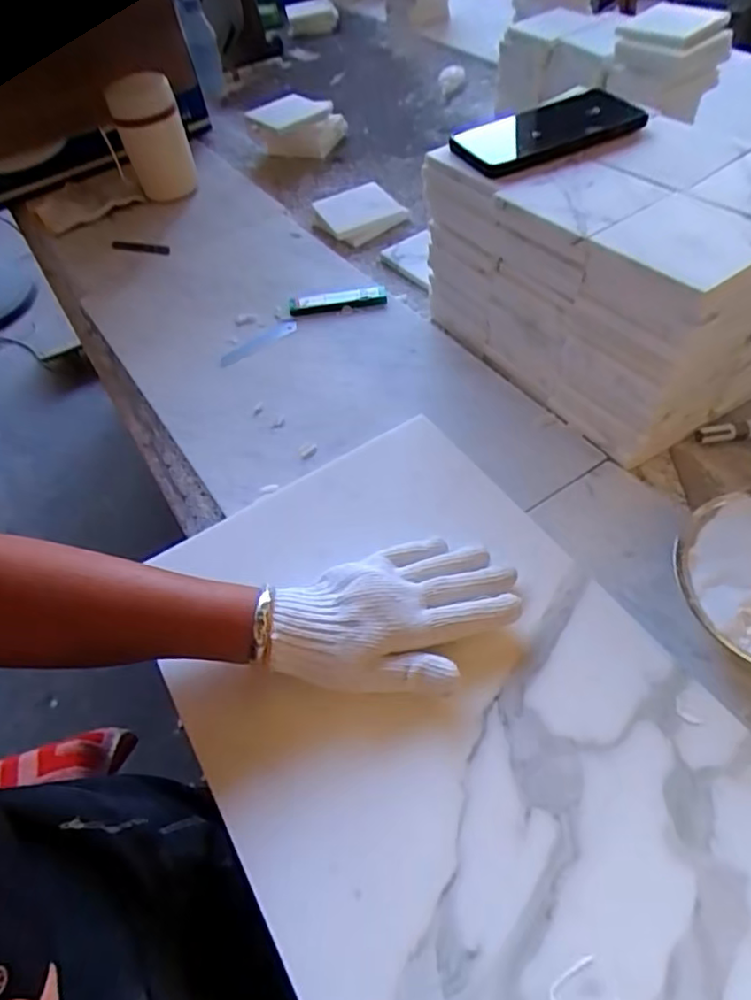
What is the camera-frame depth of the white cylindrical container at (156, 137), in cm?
89.7
